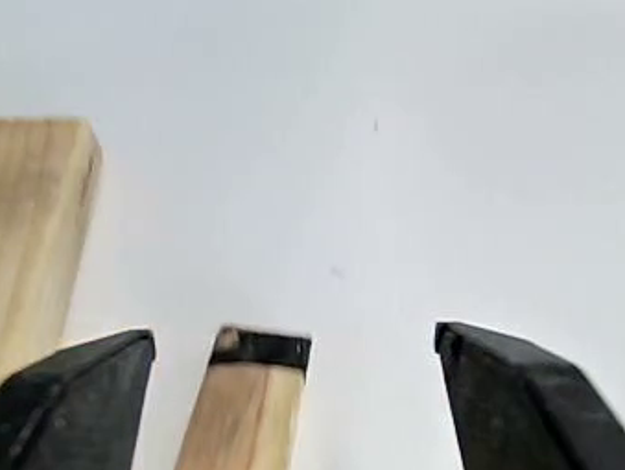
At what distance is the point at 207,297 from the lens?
184 mm

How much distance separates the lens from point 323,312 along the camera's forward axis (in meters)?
0.180

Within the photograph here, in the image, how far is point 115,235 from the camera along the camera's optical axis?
0.668 feet

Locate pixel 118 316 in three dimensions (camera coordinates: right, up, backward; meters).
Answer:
(-0.063, -0.026, -0.179)

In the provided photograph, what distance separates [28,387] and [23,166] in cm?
14.3

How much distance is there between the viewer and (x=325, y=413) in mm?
153

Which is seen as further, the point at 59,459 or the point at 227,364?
the point at 227,364

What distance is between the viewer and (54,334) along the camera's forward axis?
0.165 meters

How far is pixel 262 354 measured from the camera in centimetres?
14.8

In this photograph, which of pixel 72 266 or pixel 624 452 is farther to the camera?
pixel 72 266

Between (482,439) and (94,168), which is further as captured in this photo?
(94,168)

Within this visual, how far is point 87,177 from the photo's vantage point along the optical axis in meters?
0.203

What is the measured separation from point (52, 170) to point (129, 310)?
0.180ft

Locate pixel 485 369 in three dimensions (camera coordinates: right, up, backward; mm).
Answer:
(25, -19, -79)

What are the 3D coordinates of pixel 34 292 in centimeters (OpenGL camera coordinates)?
(-7.8, -1.6, -15.6)

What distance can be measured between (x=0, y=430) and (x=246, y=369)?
0.085 m

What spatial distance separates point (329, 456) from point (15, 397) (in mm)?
95

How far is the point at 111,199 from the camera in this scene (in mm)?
217

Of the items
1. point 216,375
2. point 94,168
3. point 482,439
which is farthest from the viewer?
point 94,168

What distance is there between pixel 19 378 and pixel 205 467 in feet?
0.218

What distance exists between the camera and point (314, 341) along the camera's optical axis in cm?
17.1

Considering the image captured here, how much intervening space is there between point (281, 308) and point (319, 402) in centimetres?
3.7

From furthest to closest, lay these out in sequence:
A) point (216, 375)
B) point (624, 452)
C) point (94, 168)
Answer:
point (94, 168) → point (216, 375) → point (624, 452)
